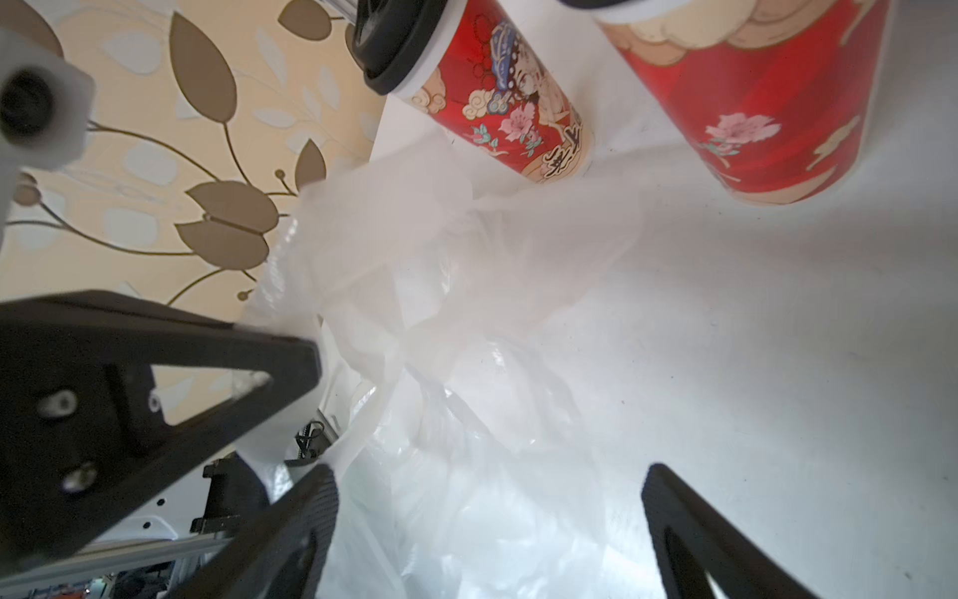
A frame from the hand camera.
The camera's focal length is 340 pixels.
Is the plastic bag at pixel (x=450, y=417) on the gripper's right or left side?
left
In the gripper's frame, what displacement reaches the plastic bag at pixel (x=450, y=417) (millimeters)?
left by 36; down by 157; forward by 179
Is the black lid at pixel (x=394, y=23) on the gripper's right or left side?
left
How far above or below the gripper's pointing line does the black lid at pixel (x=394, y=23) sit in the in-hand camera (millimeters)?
up by 126
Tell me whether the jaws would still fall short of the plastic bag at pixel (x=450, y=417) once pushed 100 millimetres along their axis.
yep
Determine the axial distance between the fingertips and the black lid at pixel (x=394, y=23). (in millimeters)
142
